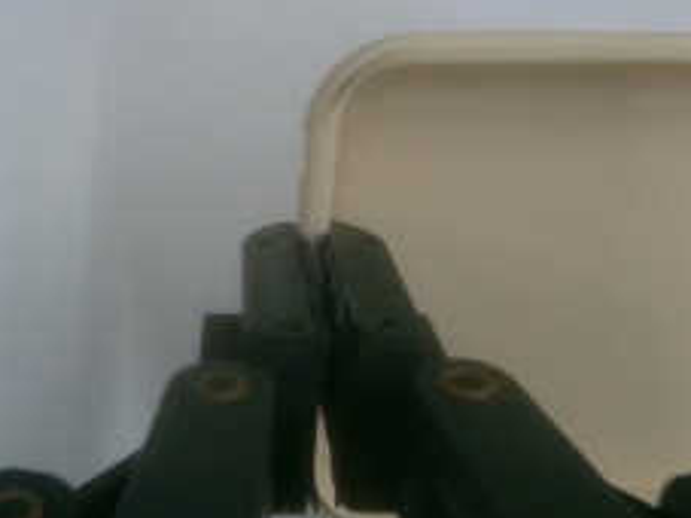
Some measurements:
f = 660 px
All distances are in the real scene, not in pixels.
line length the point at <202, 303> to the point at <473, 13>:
0.132m
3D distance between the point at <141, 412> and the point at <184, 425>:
0.096m
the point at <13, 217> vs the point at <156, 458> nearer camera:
the point at <156, 458>
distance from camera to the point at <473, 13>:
0.220m
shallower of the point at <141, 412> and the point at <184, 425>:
the point at <184, 425>
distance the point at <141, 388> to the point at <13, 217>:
0.051m
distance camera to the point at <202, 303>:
0.164m
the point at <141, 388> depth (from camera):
0.154m
